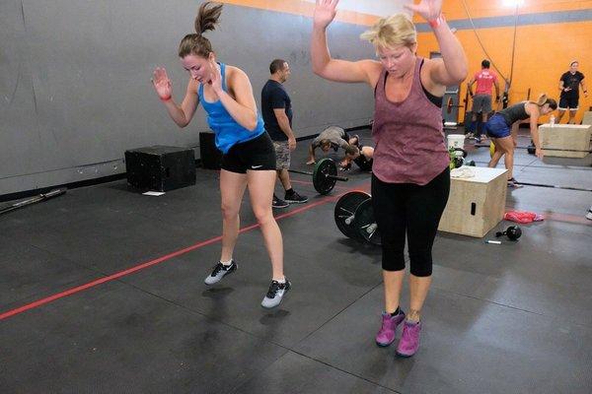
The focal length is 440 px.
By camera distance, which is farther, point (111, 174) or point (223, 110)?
point (111, 174)

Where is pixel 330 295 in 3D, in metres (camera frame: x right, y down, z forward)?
(0.18, 0.53, 2.35)

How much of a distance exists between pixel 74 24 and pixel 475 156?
5.68 metres

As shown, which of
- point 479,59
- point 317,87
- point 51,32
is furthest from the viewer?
point 479,59

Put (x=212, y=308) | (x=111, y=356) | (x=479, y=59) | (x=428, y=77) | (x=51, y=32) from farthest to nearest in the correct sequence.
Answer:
(x=479, y=59) → (x=51, y=32) → (x=212, y=308) → (x=111, y=356) → (x=428, y=77)

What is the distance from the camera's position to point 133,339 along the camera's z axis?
1.96m

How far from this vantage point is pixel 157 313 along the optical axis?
7.16ft

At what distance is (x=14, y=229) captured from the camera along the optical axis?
11.5ft

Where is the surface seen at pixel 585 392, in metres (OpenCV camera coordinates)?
(1.04, 0.70, 1.57)

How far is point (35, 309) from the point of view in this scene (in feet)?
7.32

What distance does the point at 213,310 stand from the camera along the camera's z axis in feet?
7.21

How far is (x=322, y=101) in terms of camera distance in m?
9.03

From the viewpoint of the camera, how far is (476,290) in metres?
2.39

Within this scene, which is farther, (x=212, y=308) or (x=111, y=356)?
(x=212, y=308)

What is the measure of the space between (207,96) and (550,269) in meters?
2.23

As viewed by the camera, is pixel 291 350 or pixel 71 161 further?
pixel 71 161

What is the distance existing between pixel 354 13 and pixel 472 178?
293 inches

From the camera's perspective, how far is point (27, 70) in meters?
4.42

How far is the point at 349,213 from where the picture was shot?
3111mm

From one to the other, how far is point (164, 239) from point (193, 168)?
186cm

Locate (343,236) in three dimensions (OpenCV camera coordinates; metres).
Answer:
(0.36, 0.30, 3.26)

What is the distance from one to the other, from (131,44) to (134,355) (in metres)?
4.41

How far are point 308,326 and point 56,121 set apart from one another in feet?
13.2
